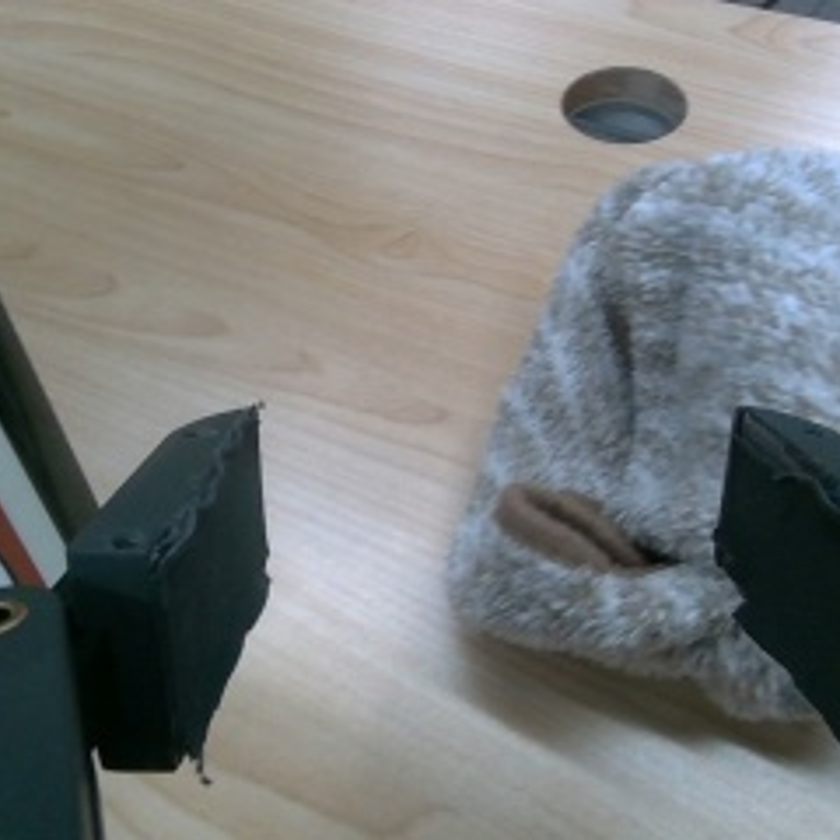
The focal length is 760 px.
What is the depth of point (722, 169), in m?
0.161
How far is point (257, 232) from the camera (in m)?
0.281
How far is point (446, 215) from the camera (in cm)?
27.7
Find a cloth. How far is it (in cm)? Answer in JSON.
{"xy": [722, 351], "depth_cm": 15.6}
